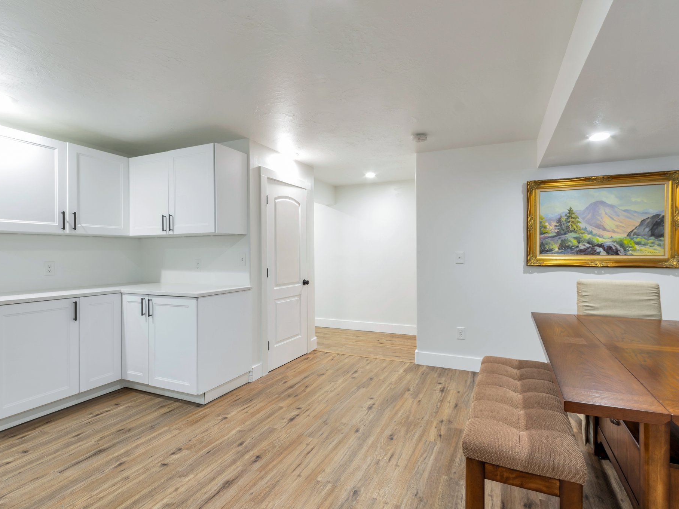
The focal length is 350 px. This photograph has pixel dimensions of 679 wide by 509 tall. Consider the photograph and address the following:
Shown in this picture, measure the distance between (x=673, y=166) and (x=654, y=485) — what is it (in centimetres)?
288

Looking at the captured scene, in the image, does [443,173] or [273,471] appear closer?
[273,471]

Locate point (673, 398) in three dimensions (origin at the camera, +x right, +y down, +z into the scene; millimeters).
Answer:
(1009, 434, 1039)

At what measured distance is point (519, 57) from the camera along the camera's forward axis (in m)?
1.88

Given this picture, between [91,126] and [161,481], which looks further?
[91,126]

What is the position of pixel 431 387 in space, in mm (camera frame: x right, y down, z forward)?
(825, 1191, 3096)

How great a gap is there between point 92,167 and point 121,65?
1.50 meters

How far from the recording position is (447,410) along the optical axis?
8.65 ft

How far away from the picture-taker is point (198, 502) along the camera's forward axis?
169 cm

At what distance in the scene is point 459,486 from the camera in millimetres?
1782

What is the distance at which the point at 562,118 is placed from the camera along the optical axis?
6.87 feet

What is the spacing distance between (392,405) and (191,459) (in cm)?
147

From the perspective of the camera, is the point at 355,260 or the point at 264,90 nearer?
the point at 264,90

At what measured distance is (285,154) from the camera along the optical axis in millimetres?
3784

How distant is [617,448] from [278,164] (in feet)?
11.3

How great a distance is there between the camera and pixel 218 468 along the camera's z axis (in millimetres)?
1967

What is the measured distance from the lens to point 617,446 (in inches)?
65.7

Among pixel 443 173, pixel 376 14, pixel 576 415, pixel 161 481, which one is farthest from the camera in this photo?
pixel 443 173

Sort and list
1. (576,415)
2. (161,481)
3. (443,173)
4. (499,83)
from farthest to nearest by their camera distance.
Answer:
(443,173) > (576,415) > (499,83) > (161,481)

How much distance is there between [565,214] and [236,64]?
9.78ft

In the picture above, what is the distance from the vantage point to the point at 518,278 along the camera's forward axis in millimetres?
3329

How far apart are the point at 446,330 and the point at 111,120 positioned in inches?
141

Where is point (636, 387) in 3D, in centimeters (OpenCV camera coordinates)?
(97, 43, 112)
